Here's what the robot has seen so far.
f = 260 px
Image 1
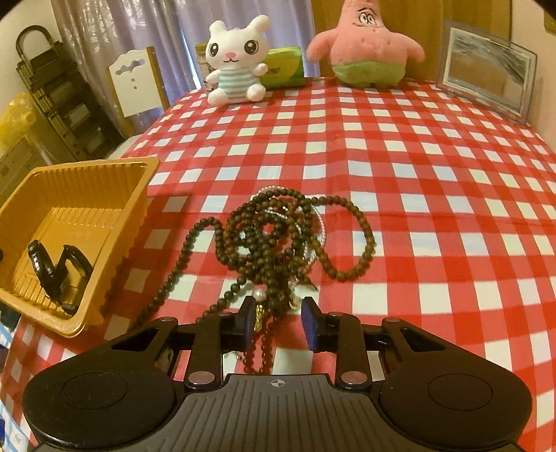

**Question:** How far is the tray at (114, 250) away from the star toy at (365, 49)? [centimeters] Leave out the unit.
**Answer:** 49.6

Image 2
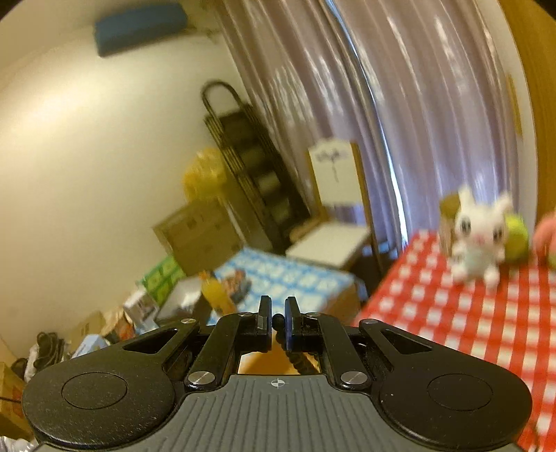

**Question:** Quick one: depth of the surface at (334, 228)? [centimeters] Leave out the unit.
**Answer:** 162.2

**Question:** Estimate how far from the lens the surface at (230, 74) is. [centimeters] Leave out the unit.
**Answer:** 198.4

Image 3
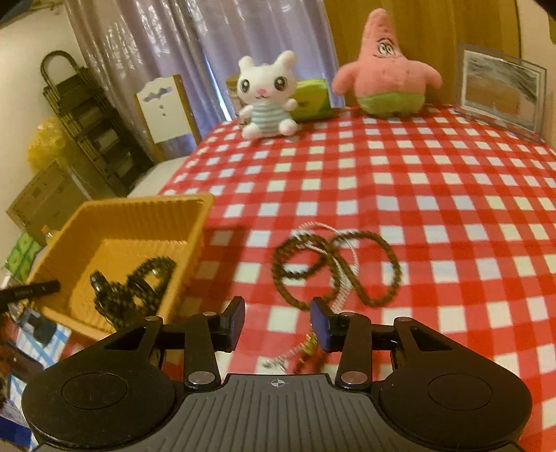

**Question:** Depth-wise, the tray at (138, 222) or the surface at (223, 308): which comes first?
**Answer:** surface at (223, 308)

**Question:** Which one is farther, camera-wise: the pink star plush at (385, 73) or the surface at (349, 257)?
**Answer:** pink star plush at (385, 73)

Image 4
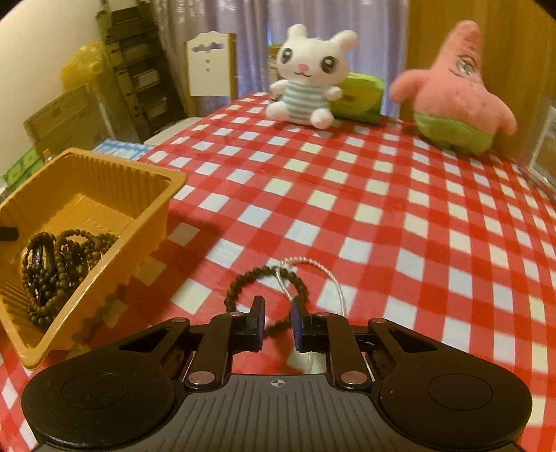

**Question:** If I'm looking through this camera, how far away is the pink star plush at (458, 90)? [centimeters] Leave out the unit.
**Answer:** 27.5

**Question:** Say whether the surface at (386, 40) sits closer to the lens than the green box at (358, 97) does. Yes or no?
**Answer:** No.

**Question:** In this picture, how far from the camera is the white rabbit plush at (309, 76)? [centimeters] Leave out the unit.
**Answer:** 34.8

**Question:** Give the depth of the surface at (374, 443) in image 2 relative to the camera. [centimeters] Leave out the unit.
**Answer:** 3.5

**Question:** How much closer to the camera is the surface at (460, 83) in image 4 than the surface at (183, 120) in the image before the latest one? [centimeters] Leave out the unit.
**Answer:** 104.8

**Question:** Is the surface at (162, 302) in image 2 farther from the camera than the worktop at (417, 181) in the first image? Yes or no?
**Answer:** Yes.

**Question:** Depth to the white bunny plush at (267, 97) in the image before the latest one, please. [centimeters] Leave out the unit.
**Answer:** 45.8

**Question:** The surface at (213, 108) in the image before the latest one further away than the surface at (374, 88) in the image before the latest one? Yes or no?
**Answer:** Yes.

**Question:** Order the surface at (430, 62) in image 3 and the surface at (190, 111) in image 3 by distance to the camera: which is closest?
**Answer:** surface at (430, 62) in image 3

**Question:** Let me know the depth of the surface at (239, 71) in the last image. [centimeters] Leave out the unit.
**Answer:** 136.0

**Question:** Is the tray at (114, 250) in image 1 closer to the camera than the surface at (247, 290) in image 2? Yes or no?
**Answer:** Yes.

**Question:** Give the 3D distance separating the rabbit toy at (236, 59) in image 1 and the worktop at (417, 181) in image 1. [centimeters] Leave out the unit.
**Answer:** 37.7

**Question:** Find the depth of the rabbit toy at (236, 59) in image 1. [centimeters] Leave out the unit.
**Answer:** 39.0

